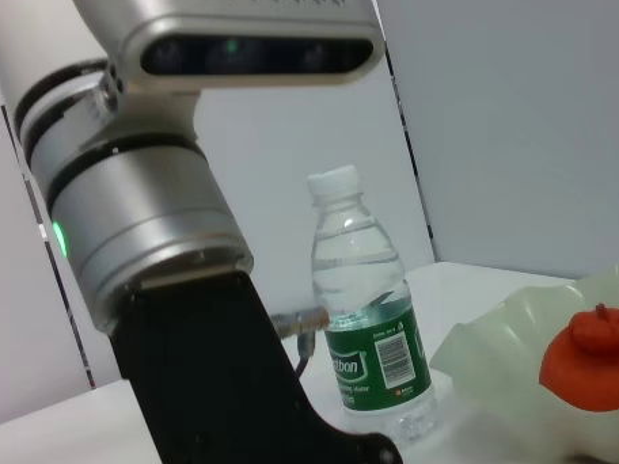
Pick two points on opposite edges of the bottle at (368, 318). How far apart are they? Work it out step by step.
Actual size ≈ 17.8 cm
Edges: (331, 171), (400, 445)
Size in pixels = √((400 - 331)² + (445 - 171)²) = 283 px
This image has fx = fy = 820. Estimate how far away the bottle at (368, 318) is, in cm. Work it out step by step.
Depth = focal length · actual size / size in pixels = 820 · 17.8 / 283 = 51.6 cm
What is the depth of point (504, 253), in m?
0.882
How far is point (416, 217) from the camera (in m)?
0.992
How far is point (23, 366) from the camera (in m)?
0.808
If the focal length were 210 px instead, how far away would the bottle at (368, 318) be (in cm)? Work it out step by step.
Depth = focal length · actual size / size in pixels = 210 · 17.8 / 283 = 13.2 cm
